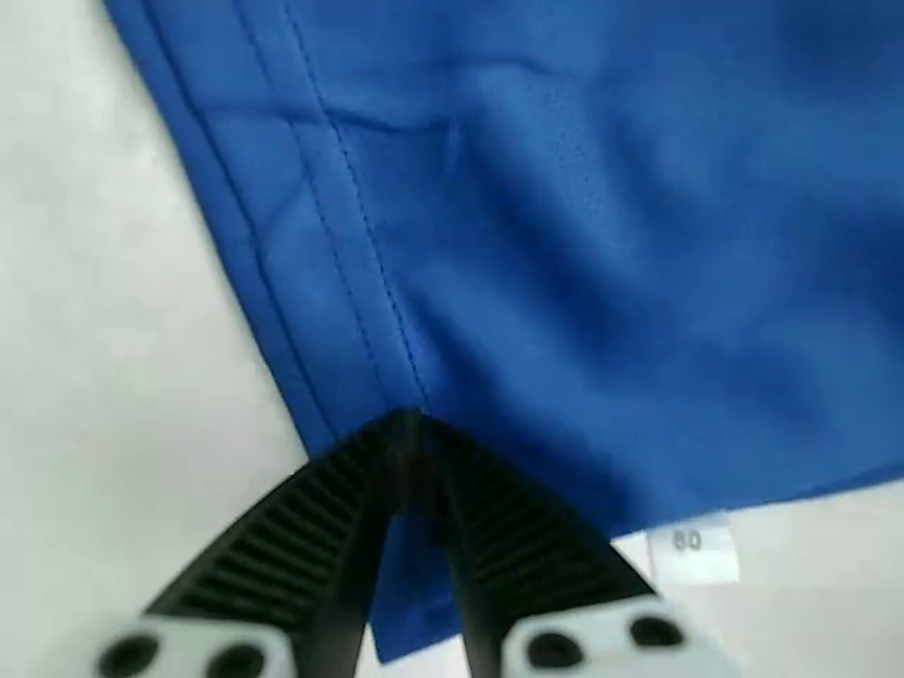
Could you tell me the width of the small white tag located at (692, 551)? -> 1.7 centimeters
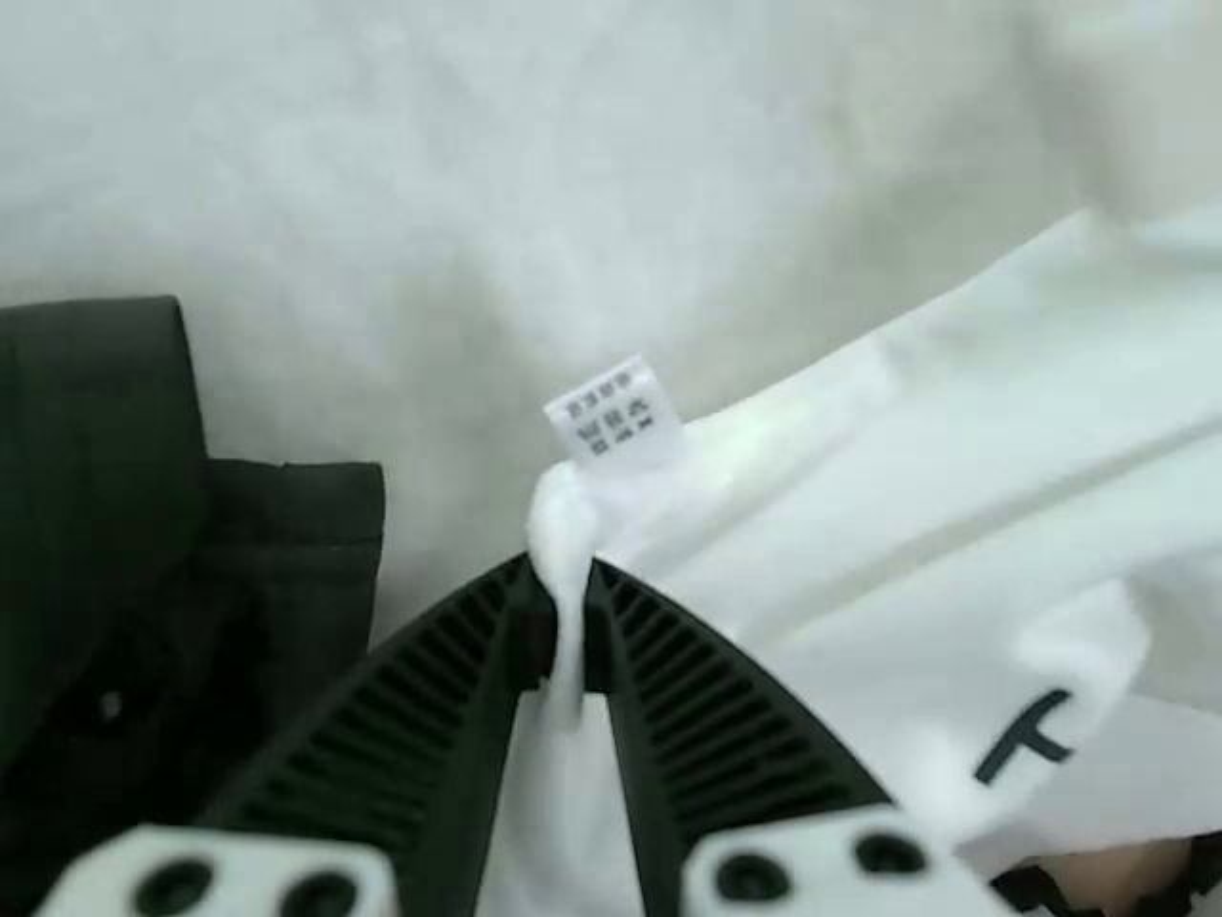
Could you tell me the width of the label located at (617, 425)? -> 1.8 centimeters
